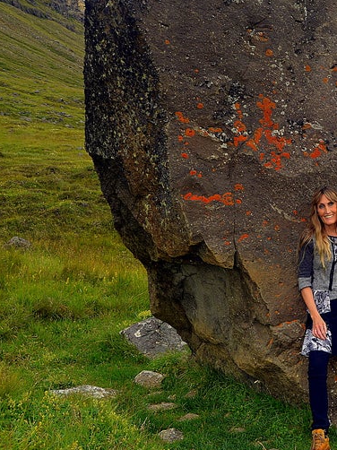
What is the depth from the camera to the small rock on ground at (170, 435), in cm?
585.9
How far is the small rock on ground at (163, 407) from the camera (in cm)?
671.5
